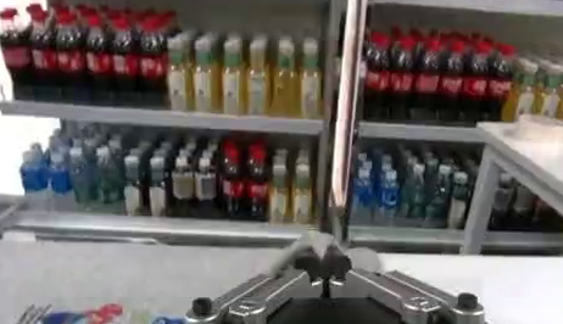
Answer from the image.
### Say the depth of point (84, 39). Use inches. Use a full sentence.
The photo places point (84, 39) at a depth of 44.2 in.

### How much distance separates the camera from point (178, 7) (inches)? Use a full sentence.
The distance between the camera and point (178, 7) comes out to 53.5 in.

### Need to know the nearer one: point (267, 17) or point (455, 202). Use a full sentence.
Of point (267, 17) and point (455, 202), the one in front from the camera's view is point (455, 202).

### From where this photo was taken, how far away is point (43, 56) (inches)? Use a full sentence.
The range from the camera to point (43, 56) is 43.9 in.

